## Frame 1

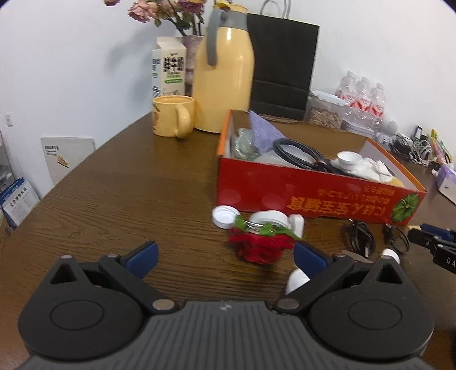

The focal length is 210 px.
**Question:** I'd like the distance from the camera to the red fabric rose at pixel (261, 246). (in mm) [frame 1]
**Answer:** 176 mm

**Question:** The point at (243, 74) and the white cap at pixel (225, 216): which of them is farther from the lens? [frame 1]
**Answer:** The point at (243, 74)

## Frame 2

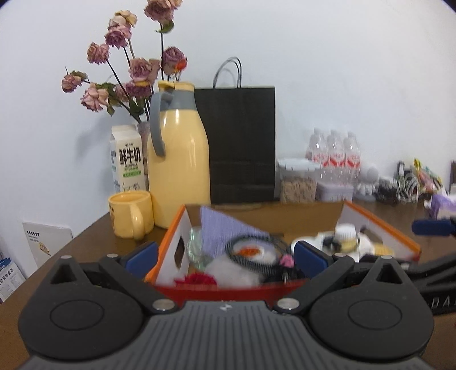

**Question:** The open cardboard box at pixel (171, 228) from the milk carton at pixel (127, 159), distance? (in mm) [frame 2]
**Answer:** 301 mm

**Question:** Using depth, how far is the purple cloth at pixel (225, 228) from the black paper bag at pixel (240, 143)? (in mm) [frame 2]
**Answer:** 292 mm

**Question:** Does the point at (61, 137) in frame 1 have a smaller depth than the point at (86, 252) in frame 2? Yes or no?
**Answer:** No

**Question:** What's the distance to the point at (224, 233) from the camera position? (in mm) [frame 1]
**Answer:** 231 mm

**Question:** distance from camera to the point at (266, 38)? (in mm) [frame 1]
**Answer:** 470 mm

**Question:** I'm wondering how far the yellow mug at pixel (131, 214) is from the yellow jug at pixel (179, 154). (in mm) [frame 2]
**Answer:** 150 mm

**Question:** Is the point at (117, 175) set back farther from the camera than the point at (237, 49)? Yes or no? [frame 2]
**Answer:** No

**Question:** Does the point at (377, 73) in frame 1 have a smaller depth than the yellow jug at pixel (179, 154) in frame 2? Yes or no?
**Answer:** No

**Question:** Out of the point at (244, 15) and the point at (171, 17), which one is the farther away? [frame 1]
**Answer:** The point at (171, 17)

